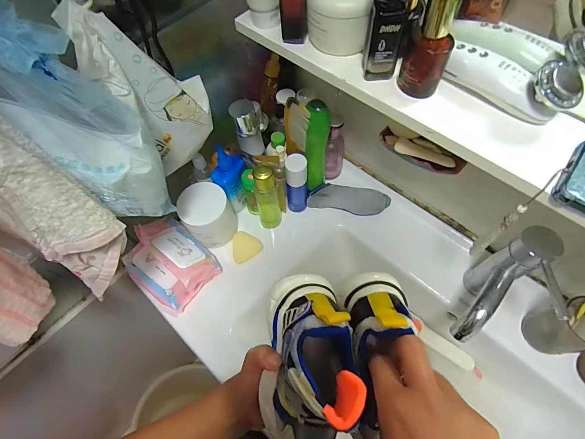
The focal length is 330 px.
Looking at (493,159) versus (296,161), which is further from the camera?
(296,161)

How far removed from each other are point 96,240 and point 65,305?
1.044 ft

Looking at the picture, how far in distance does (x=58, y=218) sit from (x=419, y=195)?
22.79 inches

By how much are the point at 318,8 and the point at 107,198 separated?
1.086 ft

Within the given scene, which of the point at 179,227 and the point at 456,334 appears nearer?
the point at 456,334

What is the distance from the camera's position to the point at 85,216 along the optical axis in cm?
34.7

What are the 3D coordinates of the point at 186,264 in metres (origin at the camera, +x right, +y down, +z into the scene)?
(-0.184, 0.078, 0.563)

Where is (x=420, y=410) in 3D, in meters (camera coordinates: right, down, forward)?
(0.089, 0.134, 0.235)

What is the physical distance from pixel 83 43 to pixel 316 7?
24.3cm

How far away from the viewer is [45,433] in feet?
2.47

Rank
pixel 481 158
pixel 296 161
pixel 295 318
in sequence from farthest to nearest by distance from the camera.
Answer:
pixel 296 161 > pixel 481 158 > pixel 295 318

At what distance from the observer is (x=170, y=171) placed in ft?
1.56

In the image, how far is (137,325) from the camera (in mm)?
852

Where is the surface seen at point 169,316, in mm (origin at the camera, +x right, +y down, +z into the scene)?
(-219, 171, 576)

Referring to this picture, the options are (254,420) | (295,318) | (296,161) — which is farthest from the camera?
(296,161)

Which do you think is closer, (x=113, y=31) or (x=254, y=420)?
(x=113, y=31)

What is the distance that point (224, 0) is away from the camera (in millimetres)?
563

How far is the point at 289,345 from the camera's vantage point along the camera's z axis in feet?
1.00

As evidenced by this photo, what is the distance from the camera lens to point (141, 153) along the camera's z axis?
1.189 ft

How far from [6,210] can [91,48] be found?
178mm

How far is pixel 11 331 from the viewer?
350mm

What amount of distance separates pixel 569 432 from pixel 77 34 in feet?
2.76

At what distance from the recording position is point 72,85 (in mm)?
304
